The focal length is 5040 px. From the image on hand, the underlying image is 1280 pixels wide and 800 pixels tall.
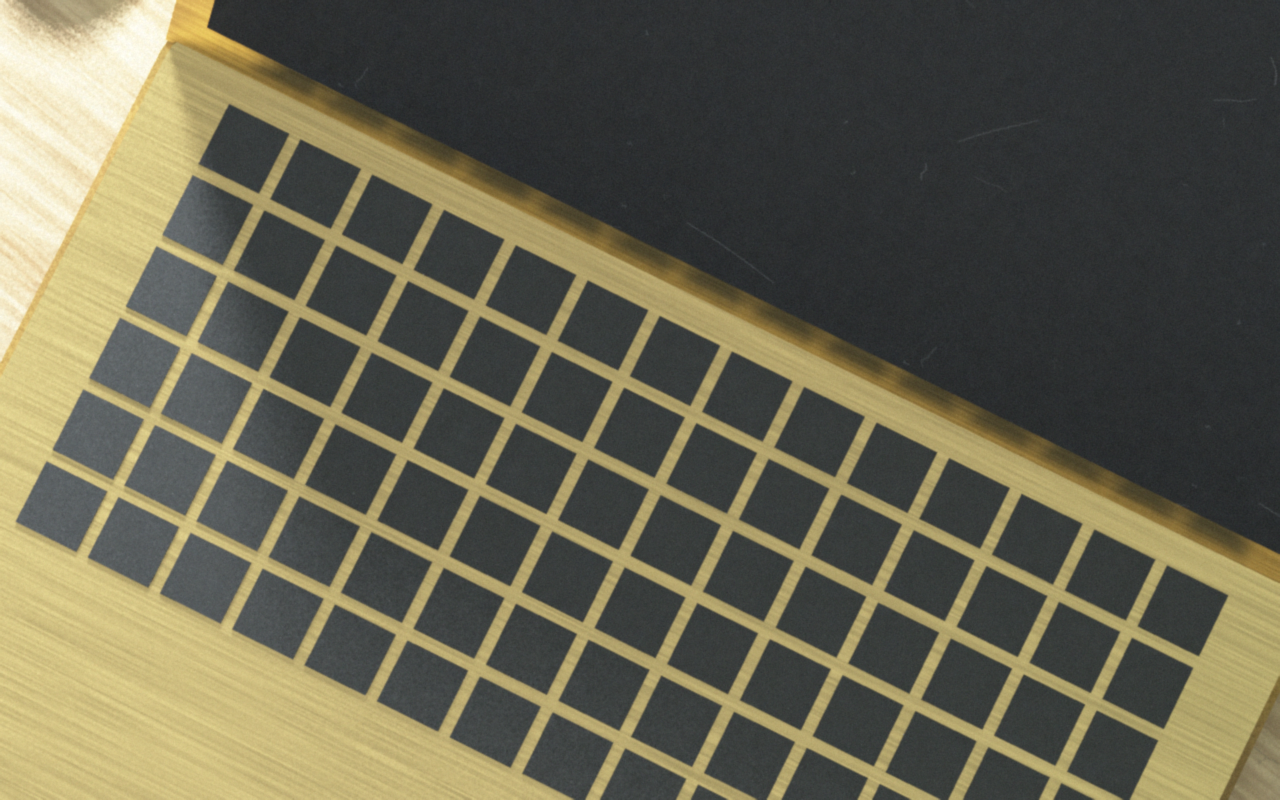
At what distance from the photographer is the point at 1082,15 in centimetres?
108.1

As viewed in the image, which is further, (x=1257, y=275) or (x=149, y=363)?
(x=149, y=363)

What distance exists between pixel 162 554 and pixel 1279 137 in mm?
284

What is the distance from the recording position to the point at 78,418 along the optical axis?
3.891ft

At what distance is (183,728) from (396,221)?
13.0cm

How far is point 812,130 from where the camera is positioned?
1.136 metres

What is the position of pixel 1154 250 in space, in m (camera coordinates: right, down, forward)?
(0.115, -0.033, 1.122)

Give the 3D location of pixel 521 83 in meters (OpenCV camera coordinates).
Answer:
(-0.027, -0.073, 1.161)

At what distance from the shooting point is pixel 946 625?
1.182 meters

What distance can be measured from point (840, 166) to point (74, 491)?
19.8cm

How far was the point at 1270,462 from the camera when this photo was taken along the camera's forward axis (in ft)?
3.790

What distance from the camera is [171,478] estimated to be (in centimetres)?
118.4

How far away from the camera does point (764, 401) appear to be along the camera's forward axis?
3.894 ft

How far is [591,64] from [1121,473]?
15.8 cm

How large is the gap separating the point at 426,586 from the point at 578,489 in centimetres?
4.2

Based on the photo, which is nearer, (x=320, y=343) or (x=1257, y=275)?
(x=1257, y=275)

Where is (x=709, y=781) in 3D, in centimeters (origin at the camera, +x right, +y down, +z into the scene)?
(1.6, 8.9, 117.8)

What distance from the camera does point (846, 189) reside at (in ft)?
3.758

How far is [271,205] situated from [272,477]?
0.065 m

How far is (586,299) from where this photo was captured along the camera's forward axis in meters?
1.189
